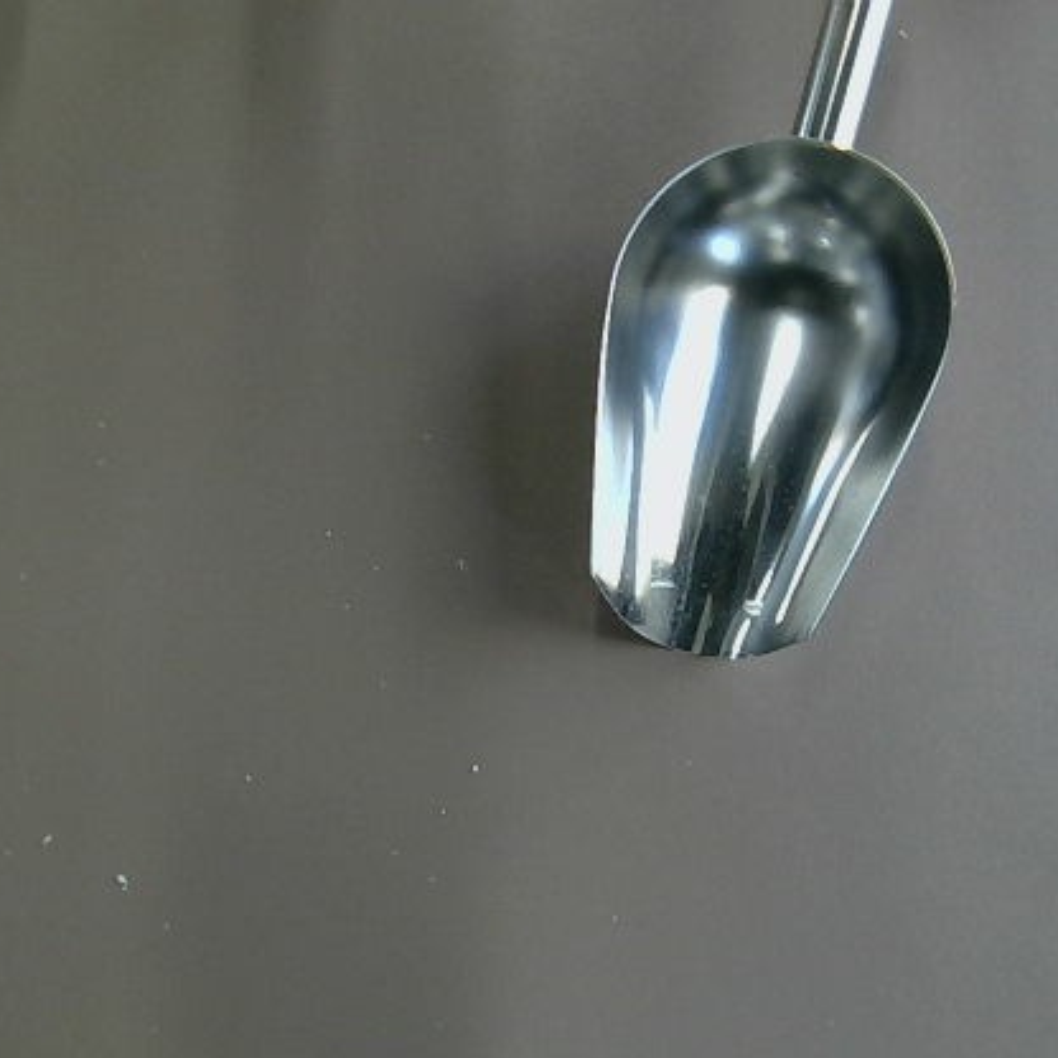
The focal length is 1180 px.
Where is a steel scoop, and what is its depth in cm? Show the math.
Location: (782, 298)
Endpoints: (608, 304), (944, 346)
Size in the image = sqrt((944 - 608)^2 + (346 - 304)^2) = 339 px
Physical size: about 9.4 cm
Distance = focal length * physical size / size in the image = 1180 * 9.4 / 339 = 32.7 cm
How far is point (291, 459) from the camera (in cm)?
37.2
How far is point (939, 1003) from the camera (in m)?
0.342
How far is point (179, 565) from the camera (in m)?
0.369
